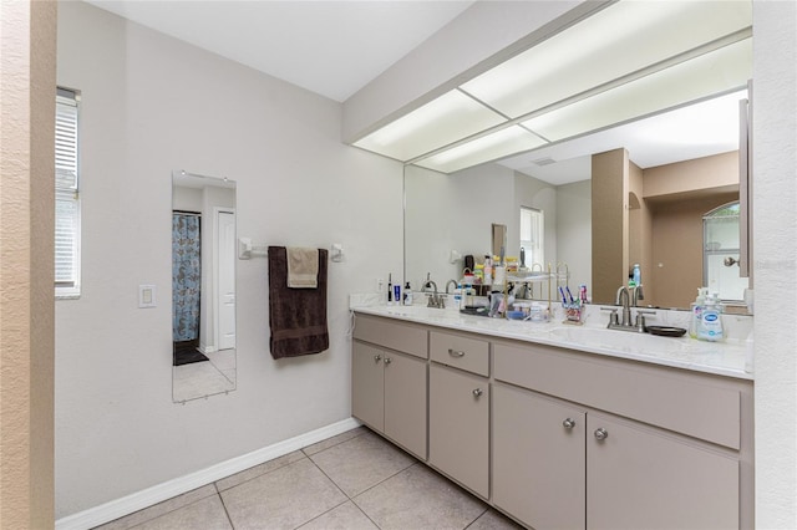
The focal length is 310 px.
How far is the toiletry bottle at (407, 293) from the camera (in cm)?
268.0
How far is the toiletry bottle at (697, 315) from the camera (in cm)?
136.0
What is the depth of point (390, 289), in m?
2.67
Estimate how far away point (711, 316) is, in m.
1.28
